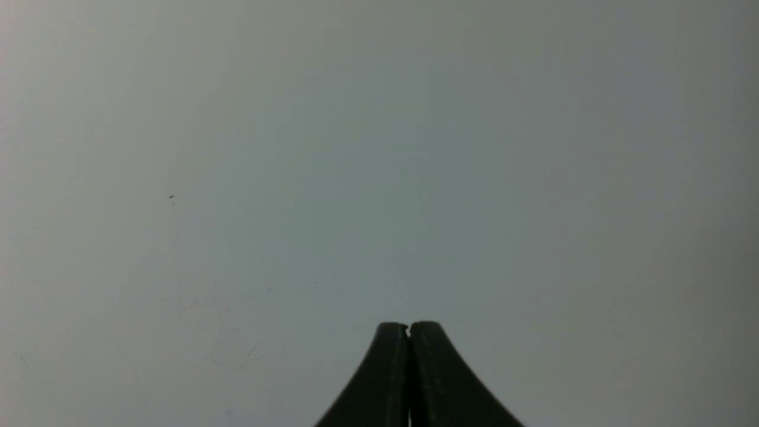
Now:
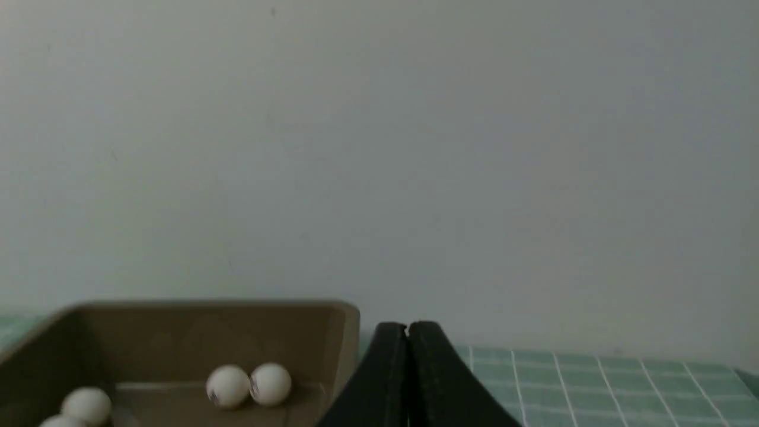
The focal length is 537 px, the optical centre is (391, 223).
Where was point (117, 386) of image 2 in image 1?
out of view
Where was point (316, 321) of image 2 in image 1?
out of view
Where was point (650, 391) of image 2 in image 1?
out of view
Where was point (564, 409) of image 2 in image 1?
out of view
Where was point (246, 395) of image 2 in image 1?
out of view
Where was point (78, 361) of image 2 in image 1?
out of view
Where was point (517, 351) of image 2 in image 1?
out of view
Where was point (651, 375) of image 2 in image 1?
out of view
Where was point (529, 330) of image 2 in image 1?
out of view
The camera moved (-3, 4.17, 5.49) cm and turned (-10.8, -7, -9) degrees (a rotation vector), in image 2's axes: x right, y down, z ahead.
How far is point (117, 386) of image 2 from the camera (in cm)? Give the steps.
Same point in image 1: out of view, so can't triangulate
Depth ≈ 56.9 cm
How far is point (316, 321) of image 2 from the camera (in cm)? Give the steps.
Same point in image 1: out of view, so can't triangulate
Depth ≈ 54.3 cm
